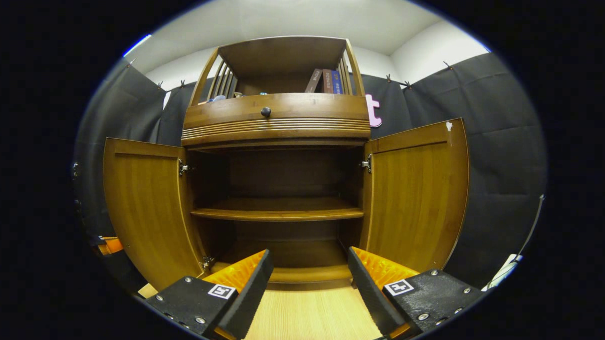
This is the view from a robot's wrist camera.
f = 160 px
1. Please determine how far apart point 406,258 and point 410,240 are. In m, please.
about 0.05 metres
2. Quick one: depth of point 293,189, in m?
about 0.81 metres
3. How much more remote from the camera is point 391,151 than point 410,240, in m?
about 0.09 metres
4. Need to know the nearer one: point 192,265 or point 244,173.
point 192,265
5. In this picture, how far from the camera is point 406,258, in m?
about 0.24 metres
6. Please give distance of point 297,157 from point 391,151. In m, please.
about 0.55 metres
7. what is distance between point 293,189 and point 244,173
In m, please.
about 0.28 metres
